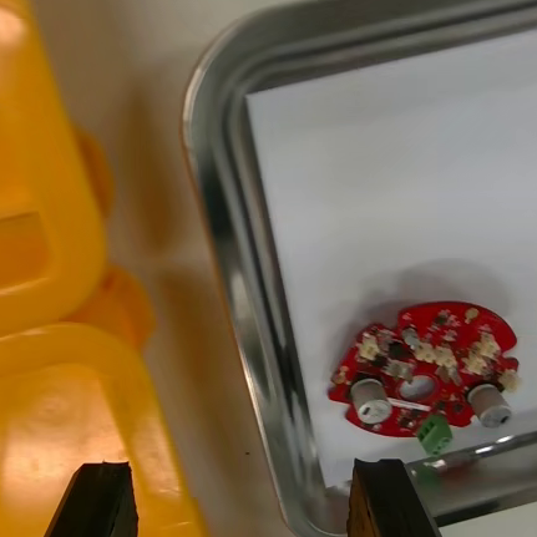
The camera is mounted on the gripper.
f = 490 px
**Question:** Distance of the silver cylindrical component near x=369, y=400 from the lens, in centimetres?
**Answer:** About 22.9 cm.

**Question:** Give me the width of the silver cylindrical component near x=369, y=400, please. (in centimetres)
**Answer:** About 1.6 cm.

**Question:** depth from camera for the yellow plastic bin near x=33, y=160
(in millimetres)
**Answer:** About 130 mm.

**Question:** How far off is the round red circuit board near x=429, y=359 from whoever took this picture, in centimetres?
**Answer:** About 23.2 cm.

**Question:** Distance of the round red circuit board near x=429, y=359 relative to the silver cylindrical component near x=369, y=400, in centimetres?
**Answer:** About 3.5 cm.

